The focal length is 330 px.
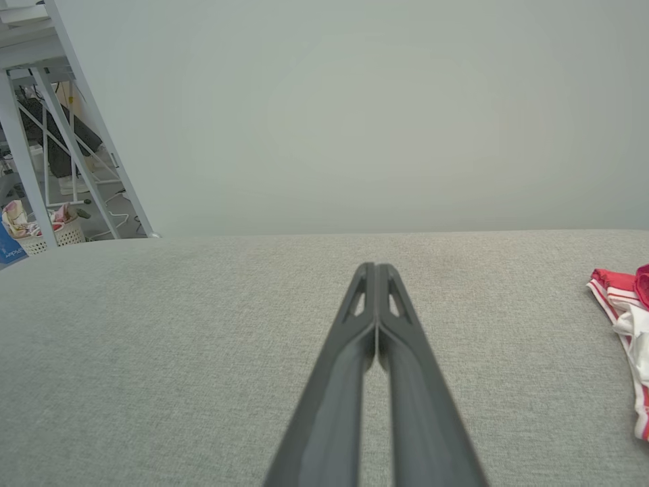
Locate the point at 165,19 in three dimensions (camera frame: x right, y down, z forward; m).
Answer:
(-0.290, -0.412, 0.631)

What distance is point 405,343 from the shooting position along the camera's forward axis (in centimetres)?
7.3

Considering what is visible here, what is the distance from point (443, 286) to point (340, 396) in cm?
29.5

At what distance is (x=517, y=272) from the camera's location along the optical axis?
33.7 cm

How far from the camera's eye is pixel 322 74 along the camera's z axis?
0.590 meters

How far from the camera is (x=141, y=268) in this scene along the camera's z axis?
1.578 feet

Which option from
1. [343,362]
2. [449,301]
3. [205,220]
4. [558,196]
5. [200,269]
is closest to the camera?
[343,362]

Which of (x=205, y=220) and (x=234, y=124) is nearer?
(x=234, y=124)

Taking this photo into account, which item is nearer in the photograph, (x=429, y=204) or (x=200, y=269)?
(x=200, y=269)

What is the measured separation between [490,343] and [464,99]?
44.0 cm

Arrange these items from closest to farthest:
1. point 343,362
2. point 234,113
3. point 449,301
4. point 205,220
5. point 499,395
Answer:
point 343,362 < point 499,395 < point 449,301 < point 234,113 < point 205,220

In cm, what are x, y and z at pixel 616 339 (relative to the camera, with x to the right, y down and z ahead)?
(23.4, 7.8, 23.8)

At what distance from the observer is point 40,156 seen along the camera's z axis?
2482 millimetres

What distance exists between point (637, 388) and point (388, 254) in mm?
269

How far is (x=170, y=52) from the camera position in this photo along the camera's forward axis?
662 mm

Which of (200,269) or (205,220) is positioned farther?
(205,220)

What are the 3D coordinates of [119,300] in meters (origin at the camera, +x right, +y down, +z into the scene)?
(-0.237, 0.066, 0.412)

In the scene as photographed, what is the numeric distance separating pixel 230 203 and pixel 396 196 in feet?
1.275

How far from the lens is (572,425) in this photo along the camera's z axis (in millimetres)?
191

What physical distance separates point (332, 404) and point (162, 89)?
0.803 meters

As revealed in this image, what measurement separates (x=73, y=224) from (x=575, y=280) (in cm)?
182.1

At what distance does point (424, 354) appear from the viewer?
70mm

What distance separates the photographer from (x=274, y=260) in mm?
439
